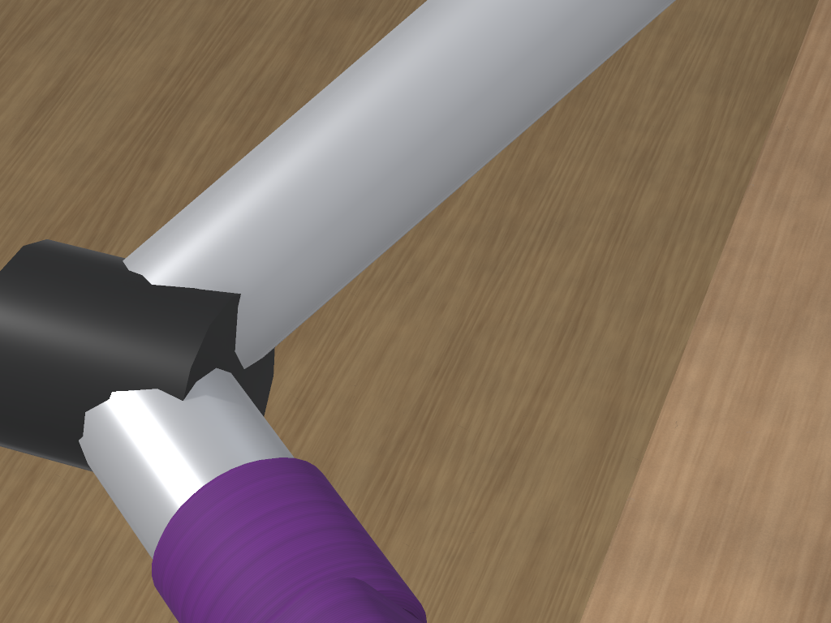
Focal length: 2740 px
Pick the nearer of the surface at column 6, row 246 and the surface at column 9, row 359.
surface at column 9, row 359

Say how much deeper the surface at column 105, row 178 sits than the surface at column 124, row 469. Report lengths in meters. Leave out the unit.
2.11

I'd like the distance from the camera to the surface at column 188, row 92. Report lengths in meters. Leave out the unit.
3.01

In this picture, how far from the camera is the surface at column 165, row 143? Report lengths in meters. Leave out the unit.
2.93

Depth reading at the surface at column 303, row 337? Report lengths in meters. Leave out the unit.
2.66

